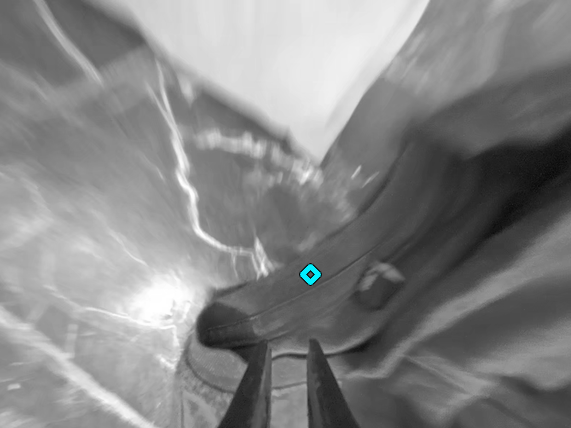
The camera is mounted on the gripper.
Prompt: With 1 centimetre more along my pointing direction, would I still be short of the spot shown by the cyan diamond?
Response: Yep

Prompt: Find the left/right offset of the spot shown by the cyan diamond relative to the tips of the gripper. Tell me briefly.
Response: Around 1.2 centimetres to the right.

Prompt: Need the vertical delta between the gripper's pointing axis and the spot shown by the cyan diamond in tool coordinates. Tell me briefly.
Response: 1.4 centimetres up relative to the gripper axis.

